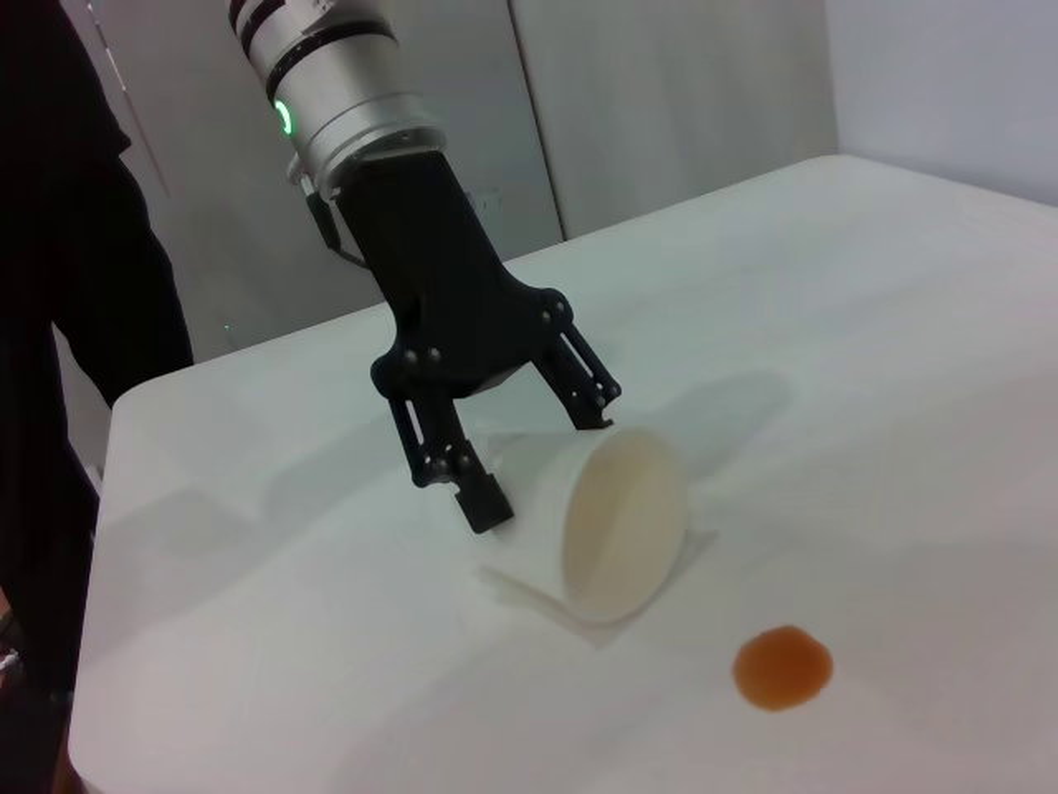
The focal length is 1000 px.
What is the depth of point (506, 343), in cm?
36.5
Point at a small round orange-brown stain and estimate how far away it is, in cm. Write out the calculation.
Pixel: (781, 667)
Opposite edges: (739, 690), (825, 647)
Apparent size = sqrt((825 - 739)^2 + (690 - 647)^2) = 96 px
Actual size: about 3.4 cm
Depth = focal length * actual size / apparent size = 1000 * 3.4 / 96 = 35.4 cm
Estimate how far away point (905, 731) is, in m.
0.305
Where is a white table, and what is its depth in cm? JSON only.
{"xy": [926, 316], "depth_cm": 54.5}
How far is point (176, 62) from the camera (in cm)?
182.7
